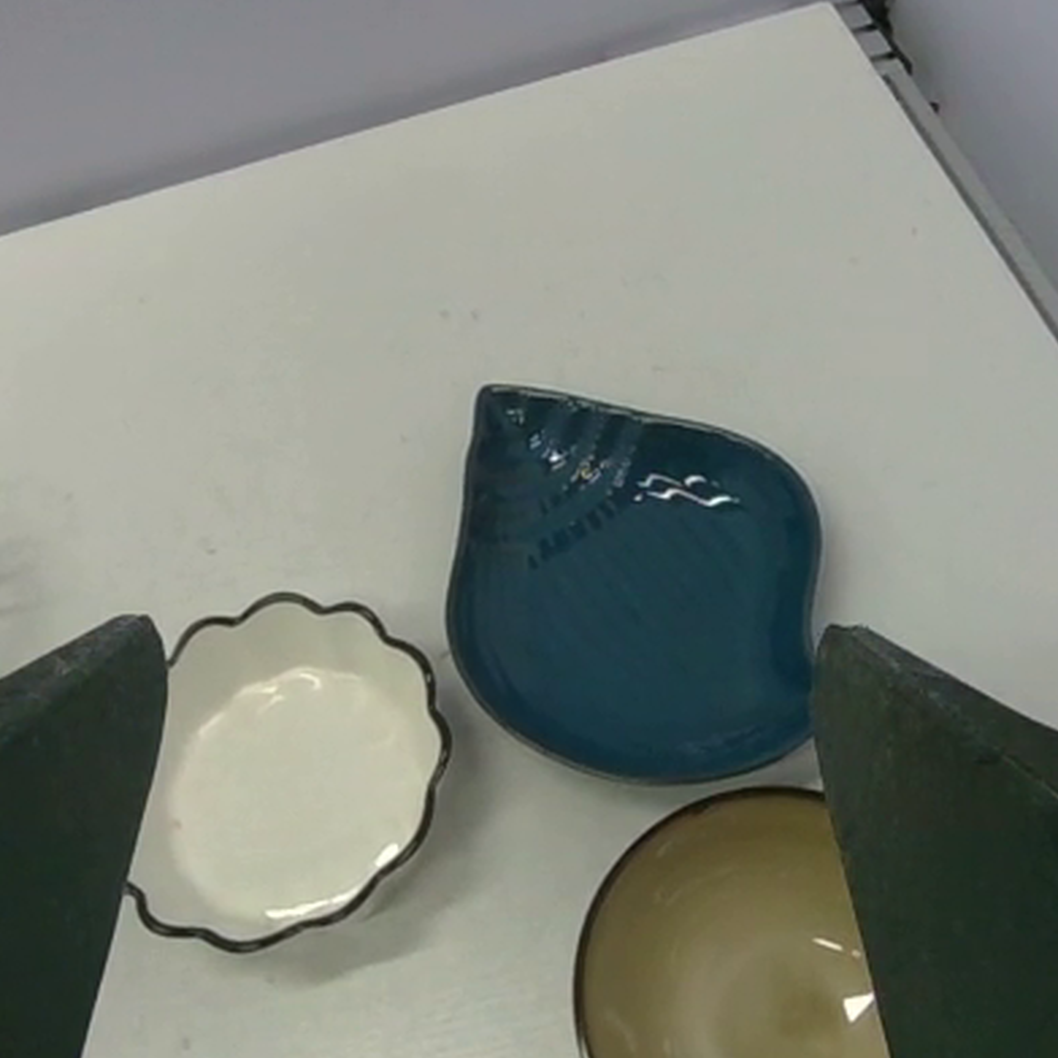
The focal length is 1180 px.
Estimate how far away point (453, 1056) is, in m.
0.42
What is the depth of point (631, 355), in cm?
58.1
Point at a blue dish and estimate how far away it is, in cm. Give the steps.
Pixel: (639, 520)
Edge pixels: (455, 568), (809, 615)
Size in the image = √((809 - 455)² + (615 - 568)²) = 357 px
Actual size ≈ 14.6 cm
Distance = focal length × actual size / size in the image = 1180 × 14.6 / 357 = 48.3 cm
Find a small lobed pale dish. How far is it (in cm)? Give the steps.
Pixel: (304, 748)
Edge pixels: (264, 944), (328, 607)
Size in the image = √((328 - 264)² + (944 - 607)²) = 343 px
Actual size ≈ 13.2 cm
Distance = focal length × actual size / size in the image = 1180 × 13.2 / 343 = 45.4 cm
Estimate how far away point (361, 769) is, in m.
0.48
